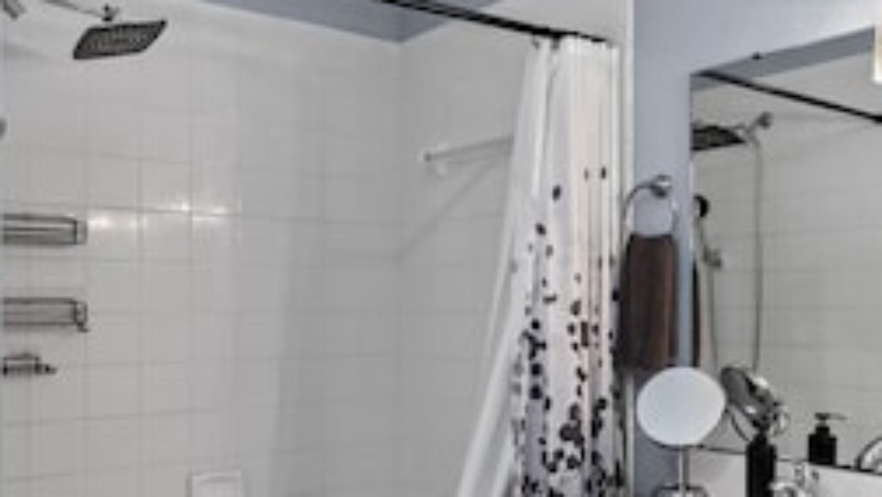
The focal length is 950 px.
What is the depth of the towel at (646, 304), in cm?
231.4
